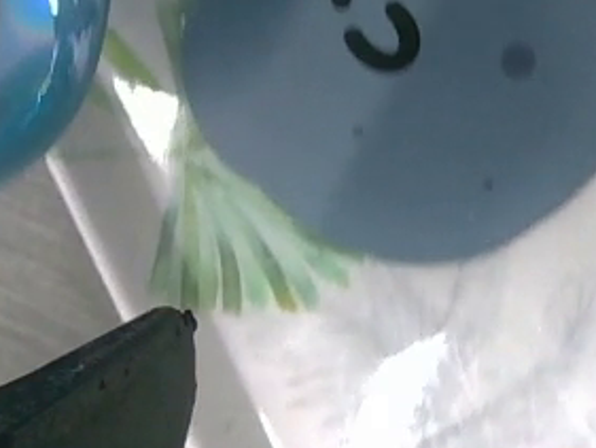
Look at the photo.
Depth of the spot at pixel x=387, y=198 from the viewer? Round it. It's roughly 8 inches from the lens.
Calculate the distance from the spot at pixel x=117, y=419 to the spot at pixel x=414, y=323. Round it. About 4 inches apart.
If I drew a straight line from the spot at pixel x=289, y=60 to the spot at pixel x=85, y=196, how long would it be? Round it. Looks like 2 inches.
which is nearer, the spot at pixel x=259, y=406 or the spot at pixel x=117, y=419 That's the spot at pixel x=117, y=419.
Tell me the distance between the camera and the spot at pixel x=414, y=323. Round it. That's 8 inches.
Need depth of the spot at pixel x=289, y=60 from the camera. Round it. 8 inches or so.
From the camera's point of view, is the spot at pixel x=85, y=196 or the spot at pixel x=13, y=421 farther away? The spot at pixel x=85, y=196, I'd say.
Distance from the spot at pixel x=259, y=406 to the spot at pixel x=387, y=198? Round it. Roughly 2 inches.
